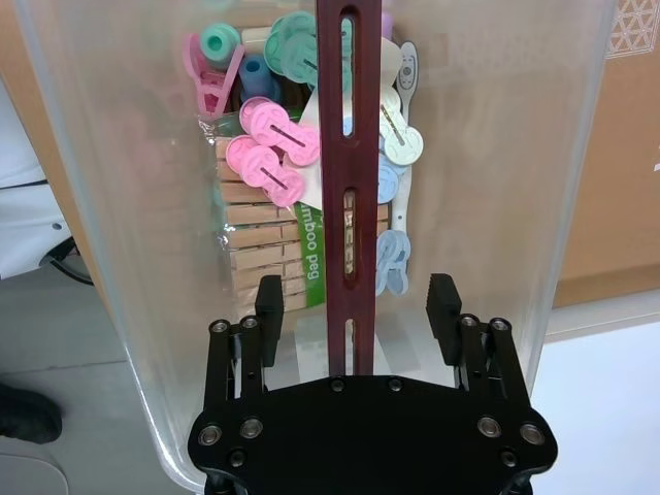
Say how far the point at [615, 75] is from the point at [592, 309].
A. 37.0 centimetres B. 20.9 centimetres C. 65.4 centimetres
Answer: B.
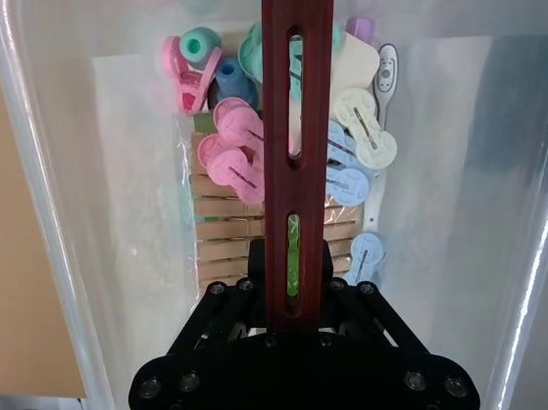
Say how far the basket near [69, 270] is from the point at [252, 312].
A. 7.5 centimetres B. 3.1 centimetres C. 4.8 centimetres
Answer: A.
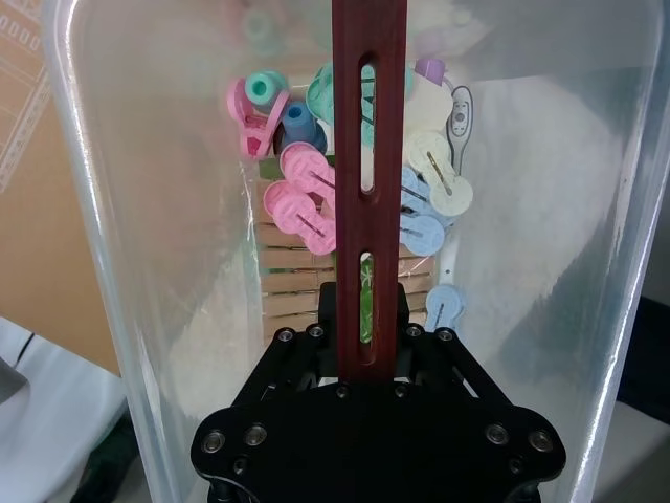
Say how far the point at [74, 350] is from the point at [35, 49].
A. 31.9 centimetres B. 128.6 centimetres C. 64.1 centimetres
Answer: A.
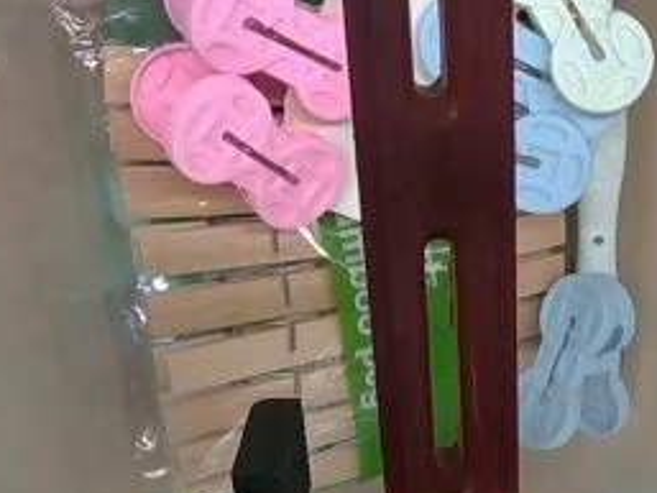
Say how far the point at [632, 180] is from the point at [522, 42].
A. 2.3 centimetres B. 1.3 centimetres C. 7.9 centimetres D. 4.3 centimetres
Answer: C.
